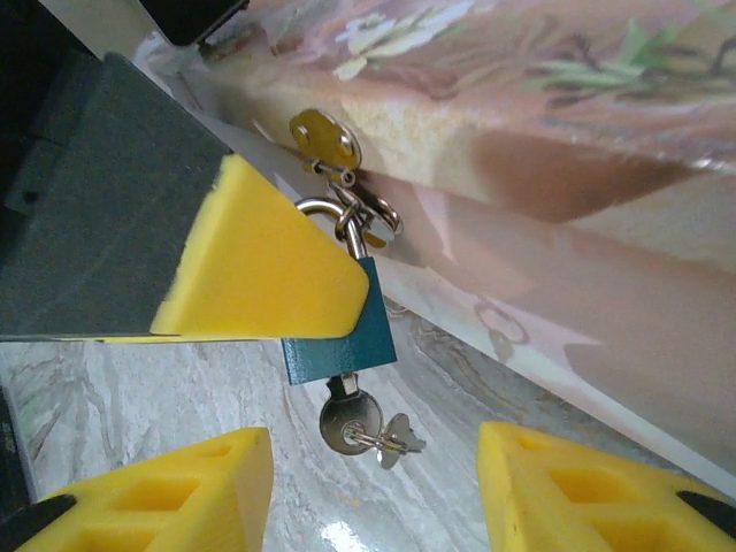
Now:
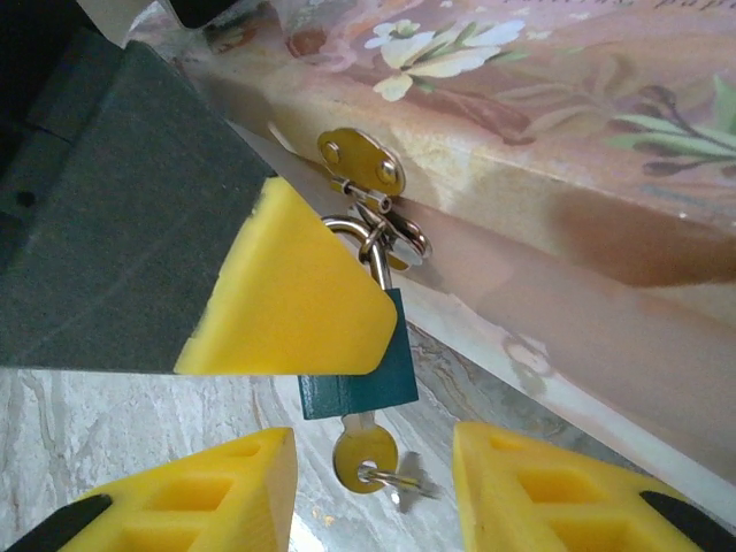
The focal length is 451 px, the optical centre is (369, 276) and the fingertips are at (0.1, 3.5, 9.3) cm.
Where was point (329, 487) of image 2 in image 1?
[355, 472]
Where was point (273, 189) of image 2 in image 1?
[229, 165]
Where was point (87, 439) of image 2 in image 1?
[142, 446]
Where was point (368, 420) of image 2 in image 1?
[352, 384]
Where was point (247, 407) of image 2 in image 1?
[279, 403]
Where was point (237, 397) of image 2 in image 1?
[269, 395]
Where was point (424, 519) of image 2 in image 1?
[445, 495]
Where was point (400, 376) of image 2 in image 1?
[378, 338]
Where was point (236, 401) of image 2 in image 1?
[268, 399]
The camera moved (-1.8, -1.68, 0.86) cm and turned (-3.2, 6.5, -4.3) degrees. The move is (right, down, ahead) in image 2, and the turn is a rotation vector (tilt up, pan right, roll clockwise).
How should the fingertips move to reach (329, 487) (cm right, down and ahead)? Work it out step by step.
Same point in image 1: (355, 472)
Lens distortion: small
Corrected for the turn = (355, 472) rotated by (3.2, -6.5, 4.3) degrees = (291, 441)
Parallax in y = 441 - 487 = -46 px
Pixels from centre = 441 - 276 = 165 px
Depth = (focal length × move down - pixels from centre × move ahead) / parallax = (451 × (-1.68) - 165 × 0.86) / (-46) = (-757.68 - 141.9) / (-46) = -899.58 / (-46) = 19.6 cm
Right of the camera = (x - centre x) × depth / focal length = (329 - 369) × 19.6 / 451 = -1.7 cm
Down from the camera = (y - centre y) × depth / focal length = (487 - 276) × 19.6 / 451 = 9.2 cm
From the fingertips = (right, down, depth) - fingertips = (-1.7, 9.2, 19.6) - (0.1, 3.5, 9.3) = (-1.8, 5.7, 10.3) cm
Between the fingers? no
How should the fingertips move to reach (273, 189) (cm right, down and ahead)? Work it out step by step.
Same point in image 1: (229, 165)
Lens distortion: small
Corrected for the turn = (229, 165) rotated by (3.2, -6.5, 4.3) degrees = (178, 120)
Parallax in x = 178 - 273 = -95 px
Pixels from centre = 178 - 369 = -191 px
Depth = (focal length × move right - pixels from centre × move ahead) / parallax = (451 × (-1.8) - (-191) × 0.86) / (-95) = (-811.8 - (-164.26)) / (-95) = -647.54 / (-95) = 6.8 cm
Right of the camera = (x - centre x) × depth / focal length = (273 - 369) × 6.8 / 451 = -1.4 cm
Down from the camera = (y - centre y) × depth / focal length = (189 - 276) × 6.8 / 451 = -1.3 cm
From the fingertips = (right, down, depth) - fingertips = (-1.4, -1.3, 6.8) - (0.1, 3.5, 9.3) = (-1.5, -4.8, -2.5) cm
Between the fingers? no
